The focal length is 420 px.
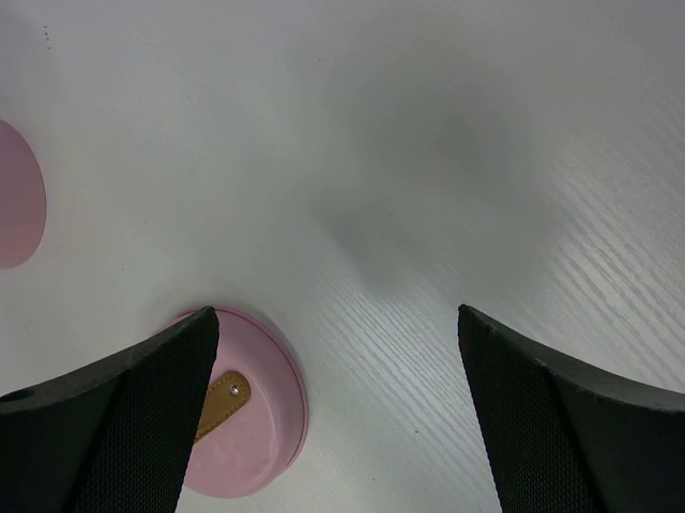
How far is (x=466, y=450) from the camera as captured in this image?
20.0 centimetres

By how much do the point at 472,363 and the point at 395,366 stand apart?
76 millimetres

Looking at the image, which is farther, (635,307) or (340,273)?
(340,273)

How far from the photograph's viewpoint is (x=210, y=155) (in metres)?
0.225

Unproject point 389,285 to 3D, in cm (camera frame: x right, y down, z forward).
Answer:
(2.3, 1.4, 20.1)

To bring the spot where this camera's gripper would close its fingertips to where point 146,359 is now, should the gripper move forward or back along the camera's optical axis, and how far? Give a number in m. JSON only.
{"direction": "back", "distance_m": 0.053}

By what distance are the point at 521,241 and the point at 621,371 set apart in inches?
2.64

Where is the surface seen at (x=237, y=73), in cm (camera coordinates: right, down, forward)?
(-5.3, -9.4, 21.2)

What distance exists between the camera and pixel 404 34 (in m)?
0.182

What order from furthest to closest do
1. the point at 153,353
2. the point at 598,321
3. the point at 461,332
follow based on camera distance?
the point at 598,321 > the point at 461,332 > the point at 153,353

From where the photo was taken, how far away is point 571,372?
8.6 cm

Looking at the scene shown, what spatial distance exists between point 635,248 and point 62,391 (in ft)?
0.625

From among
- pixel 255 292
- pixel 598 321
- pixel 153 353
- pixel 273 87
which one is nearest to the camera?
pixel 153 353

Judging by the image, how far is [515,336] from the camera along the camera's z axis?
112mm

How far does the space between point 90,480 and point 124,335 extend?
0.216 m

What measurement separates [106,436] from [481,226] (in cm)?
15.5

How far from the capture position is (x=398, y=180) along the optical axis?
0.192 meters

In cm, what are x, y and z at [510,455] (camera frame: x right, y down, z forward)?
(4.3, 5.0, 10.4)

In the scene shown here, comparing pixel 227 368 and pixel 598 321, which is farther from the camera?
pixel 227 368

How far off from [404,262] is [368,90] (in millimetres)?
81

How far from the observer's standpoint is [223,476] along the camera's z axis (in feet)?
0.738

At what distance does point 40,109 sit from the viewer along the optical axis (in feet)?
0.868

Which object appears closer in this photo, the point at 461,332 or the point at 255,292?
the point at 461,332

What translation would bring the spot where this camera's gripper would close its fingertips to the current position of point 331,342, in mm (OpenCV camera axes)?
(-3, 23, 67)

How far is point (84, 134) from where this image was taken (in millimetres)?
255

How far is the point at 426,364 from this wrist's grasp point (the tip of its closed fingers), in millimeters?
73

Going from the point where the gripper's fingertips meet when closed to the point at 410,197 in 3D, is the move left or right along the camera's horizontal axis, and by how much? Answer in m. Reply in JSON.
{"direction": "right", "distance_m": 0.034}
